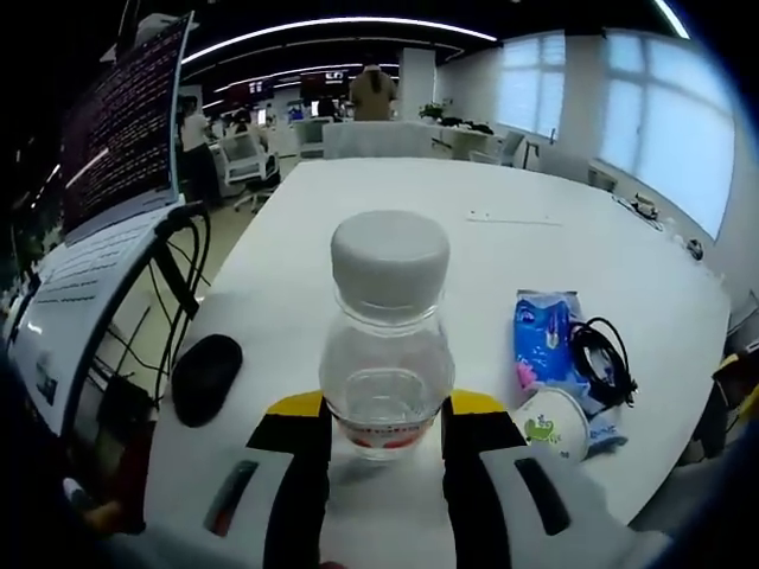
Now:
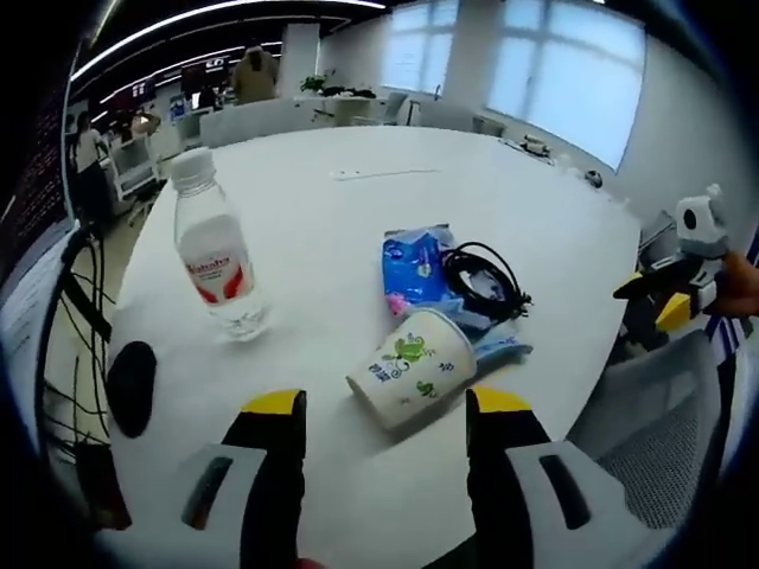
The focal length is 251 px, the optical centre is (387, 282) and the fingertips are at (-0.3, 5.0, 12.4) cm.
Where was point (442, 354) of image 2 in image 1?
[565, 442]
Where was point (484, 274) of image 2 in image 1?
[602, 353]
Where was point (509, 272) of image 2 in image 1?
[624, 354]
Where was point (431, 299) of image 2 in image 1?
[557, 375]
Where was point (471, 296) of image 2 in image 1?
[593, 380]
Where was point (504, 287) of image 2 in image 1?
[616, 370]
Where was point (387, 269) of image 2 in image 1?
[518, 333]
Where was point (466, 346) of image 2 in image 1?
[585, 437]
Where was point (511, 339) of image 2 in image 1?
[612, 428]
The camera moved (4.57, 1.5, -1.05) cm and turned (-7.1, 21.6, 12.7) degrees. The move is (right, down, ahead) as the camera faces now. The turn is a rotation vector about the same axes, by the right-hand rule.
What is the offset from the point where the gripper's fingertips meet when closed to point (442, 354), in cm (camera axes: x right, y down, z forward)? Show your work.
Match in image 1: (565, 442)
Lens distortion: too large to triangulate
Depth ~ 16.5 cm
Right of the camera ~ 3.8 cm
Down from the camera ~ 4.9 cm
From the fingertips = (right, down, depth) - fingertips = (3.8, 4.9, 16.5) - (-0.3, 5.0, 12.4) = (4.1, -0.1, 4.1) cm
Between the fingers? no
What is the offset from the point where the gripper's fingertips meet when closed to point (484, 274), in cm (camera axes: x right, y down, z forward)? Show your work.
Match in image 1: (602, 353)
Lens distortion: too large to triangulate
Depth ~ 30.5 cm
Right of the camera ~ 12.5 cm
Down from the camera ~ -1.1 cm
From the fingertips = (right, down, depth) - fingertips = (12.5, -1.1, 30.5) - (-0.3, 5.0, 12.4) = (12.8, -6.1, 18.1) cm
Between the fingers? no
